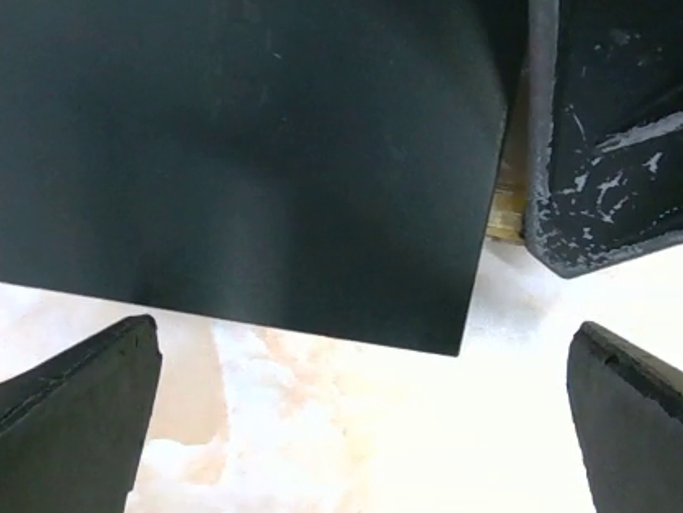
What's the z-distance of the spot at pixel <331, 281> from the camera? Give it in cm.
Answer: It's about 14.1 cm away.
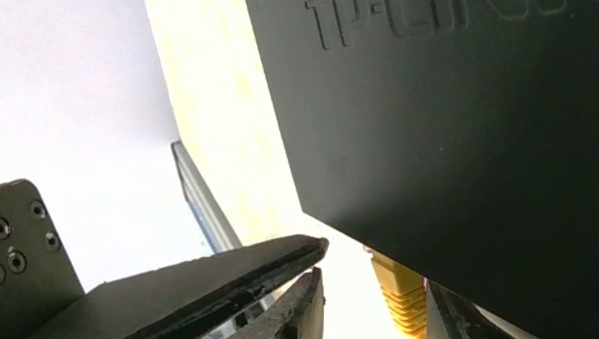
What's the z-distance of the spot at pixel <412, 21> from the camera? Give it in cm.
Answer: It's about 8.0 cm away.
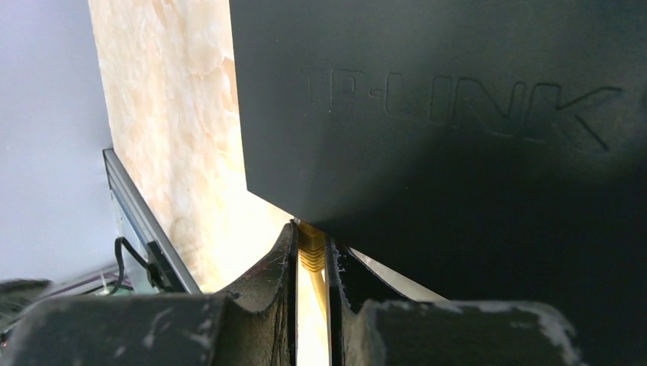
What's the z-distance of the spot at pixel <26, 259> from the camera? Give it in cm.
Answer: It's about 55.4 cm away.
